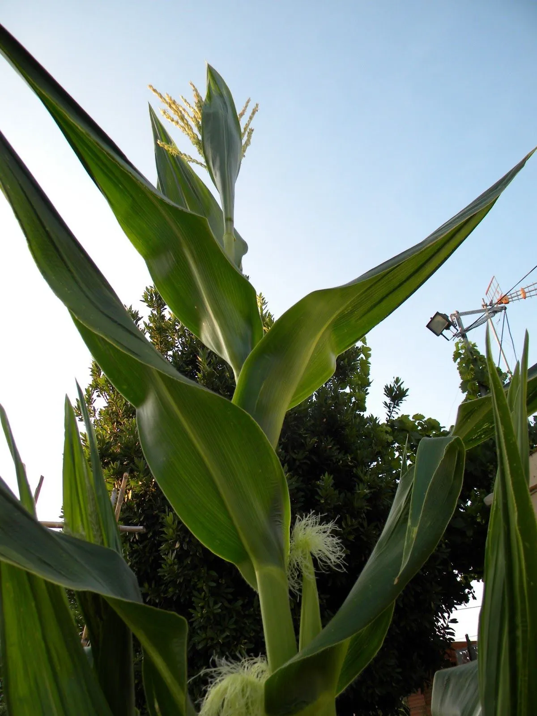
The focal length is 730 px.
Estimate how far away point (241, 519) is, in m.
0.652
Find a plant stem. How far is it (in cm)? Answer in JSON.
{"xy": [276, 615], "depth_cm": 63.6}
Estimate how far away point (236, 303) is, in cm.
76.3
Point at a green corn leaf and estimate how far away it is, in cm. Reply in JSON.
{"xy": [221, 147], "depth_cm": 91.9}
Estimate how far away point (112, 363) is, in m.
0.681
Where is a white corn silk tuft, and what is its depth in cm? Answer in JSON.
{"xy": [314, 547], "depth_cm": 74.2}
